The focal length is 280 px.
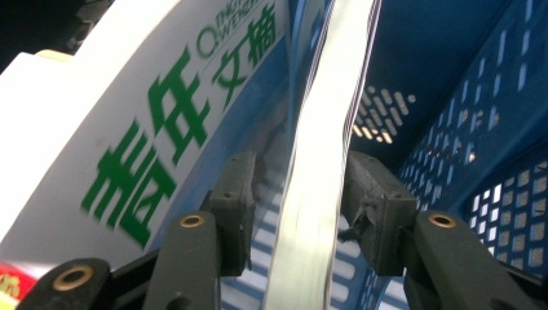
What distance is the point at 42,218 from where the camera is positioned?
0.295 ft

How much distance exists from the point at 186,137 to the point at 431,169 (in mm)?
157

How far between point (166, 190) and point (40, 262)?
0.061 m

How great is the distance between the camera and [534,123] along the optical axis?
0.090m

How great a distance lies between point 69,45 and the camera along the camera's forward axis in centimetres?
146.3

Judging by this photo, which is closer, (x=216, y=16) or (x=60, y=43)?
(x=216, y=16)

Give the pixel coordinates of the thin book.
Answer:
[316,162]

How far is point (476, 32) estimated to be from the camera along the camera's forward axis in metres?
0.160

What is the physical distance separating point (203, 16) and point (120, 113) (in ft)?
0.194

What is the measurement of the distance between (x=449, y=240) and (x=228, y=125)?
0.146 meters

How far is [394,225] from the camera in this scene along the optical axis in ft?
0.238

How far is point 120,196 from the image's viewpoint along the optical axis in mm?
119

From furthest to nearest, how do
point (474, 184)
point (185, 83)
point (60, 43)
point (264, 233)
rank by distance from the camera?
point (60, 43) → point (264, 233) → point (185, 83) → point (474, 184)

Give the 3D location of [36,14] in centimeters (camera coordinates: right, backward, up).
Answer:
(-112.1, -132.4, 66.6)

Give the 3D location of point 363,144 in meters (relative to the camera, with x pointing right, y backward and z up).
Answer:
(0.102, -0.318, 0.013)

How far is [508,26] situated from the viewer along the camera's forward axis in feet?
0.429

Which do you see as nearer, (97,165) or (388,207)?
(388,207)

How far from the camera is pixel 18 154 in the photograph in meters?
0.090
